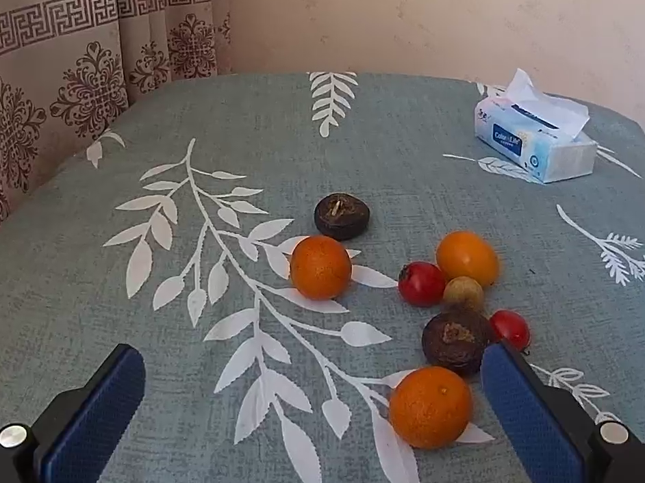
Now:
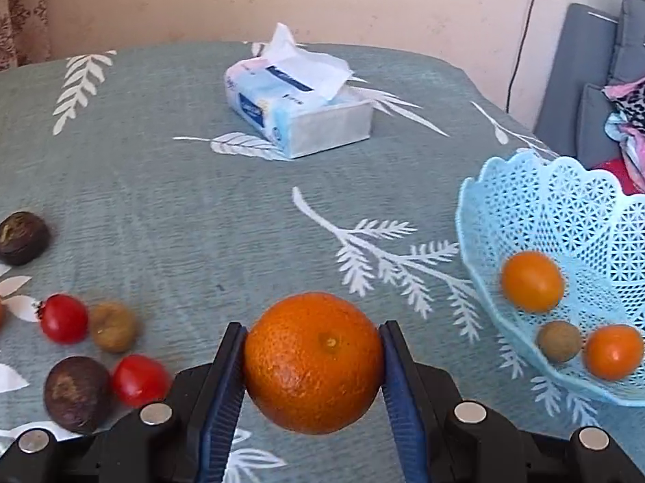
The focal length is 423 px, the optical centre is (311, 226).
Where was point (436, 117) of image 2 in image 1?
[629, 162]
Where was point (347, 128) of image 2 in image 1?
[581, 163]
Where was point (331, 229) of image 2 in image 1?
[591, 238]
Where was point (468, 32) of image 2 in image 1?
[614, 87]
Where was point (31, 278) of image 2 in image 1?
[361, 251]
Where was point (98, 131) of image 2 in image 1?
[367, 140]
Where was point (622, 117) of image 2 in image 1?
out of view
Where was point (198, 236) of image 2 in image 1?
[501, 233]
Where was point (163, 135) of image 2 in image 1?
[432, 152]
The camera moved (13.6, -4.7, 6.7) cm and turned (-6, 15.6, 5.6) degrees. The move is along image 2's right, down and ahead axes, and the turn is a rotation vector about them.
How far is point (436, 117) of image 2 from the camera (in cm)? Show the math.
In image 1: (629, 162)
Lens distortion: too large to triangulate
Estimated depth ~ 45.7 cm
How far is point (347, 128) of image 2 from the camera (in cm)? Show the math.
In image 1: (581, 163)
Lens distortion: too large to triangulate
Estimated depth ~ 37.1 cm
